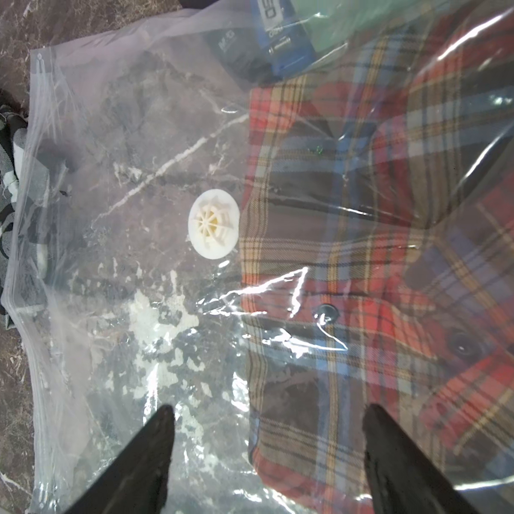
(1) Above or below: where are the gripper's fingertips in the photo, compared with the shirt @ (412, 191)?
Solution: below
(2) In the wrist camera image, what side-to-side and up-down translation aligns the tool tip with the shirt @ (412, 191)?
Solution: right by 72 mm; up by 51 mm
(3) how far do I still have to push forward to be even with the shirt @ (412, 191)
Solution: 81 mm
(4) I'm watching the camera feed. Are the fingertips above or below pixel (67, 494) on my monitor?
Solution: above
